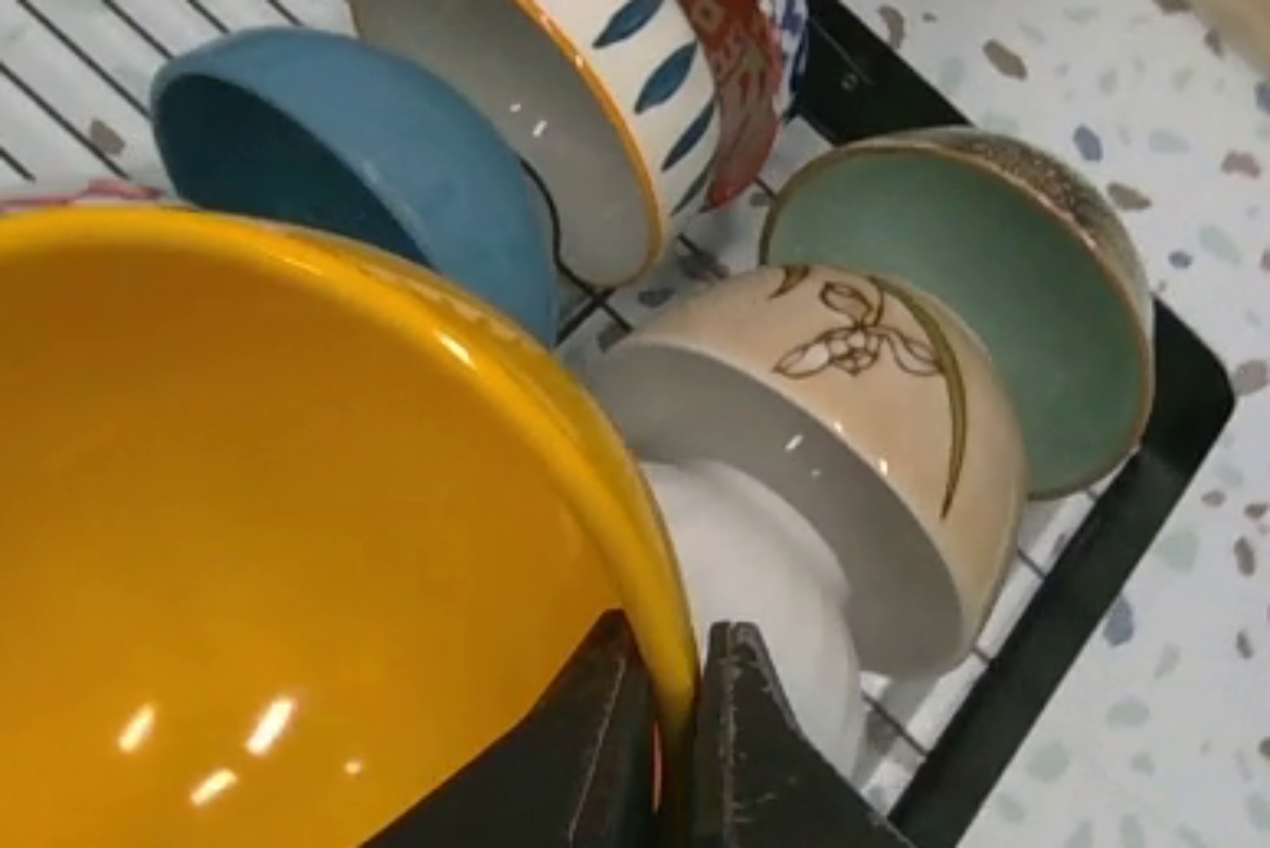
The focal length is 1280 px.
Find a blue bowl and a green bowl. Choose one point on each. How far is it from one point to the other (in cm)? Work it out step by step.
Blue bowl: at (319, 129), depth ≈ 26.1 cm
Green bowl: at (960, 211), depth ≈ 32.1 cm
Gap in the image plane ≈ 14.2 cm
Depth gap = 32.1 - 26.1 = 6.0 cm
Total distance = sqrt(gap in the image plane^2 + depth gap^2) = sqrt(14.2^2 + 6.0^2) = 15.4 cm
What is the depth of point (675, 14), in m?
0.314
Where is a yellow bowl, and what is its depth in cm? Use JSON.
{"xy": [158, 538], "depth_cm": 16.9}
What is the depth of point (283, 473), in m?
0.169
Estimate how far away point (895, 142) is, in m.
0.325
